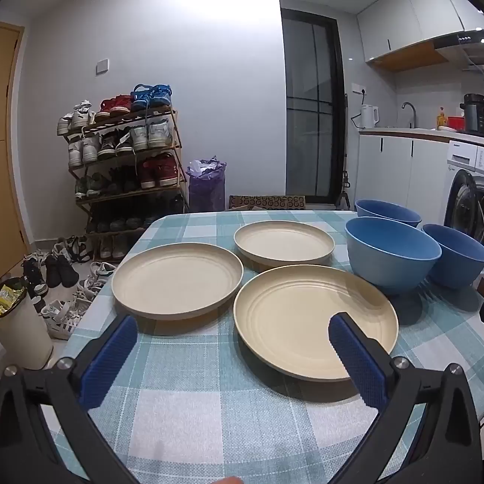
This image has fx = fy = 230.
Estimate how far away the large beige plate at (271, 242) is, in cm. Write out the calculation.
Real span ≈ 19.5 cm
Edge pixels: (235, 243), (334, 243)
Apparent span = 334 - 235 = 99 px
Depth = focal length × real span / apparent span = 230 × 19.5 / 99 = 45.3 cm
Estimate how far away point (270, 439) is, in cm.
13.4
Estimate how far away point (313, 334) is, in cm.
23.3
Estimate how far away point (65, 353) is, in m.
0.197
